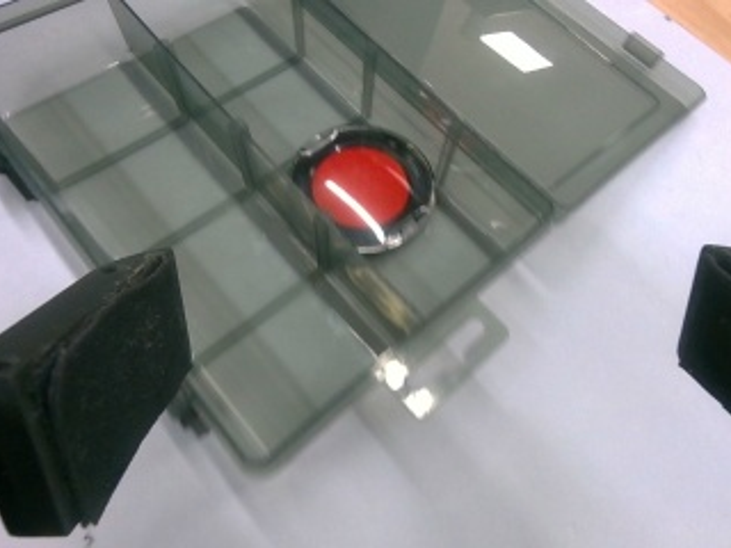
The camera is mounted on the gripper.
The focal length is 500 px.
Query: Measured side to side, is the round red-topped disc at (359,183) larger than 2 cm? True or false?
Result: True.
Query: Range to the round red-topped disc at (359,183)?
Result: About 206 mm.
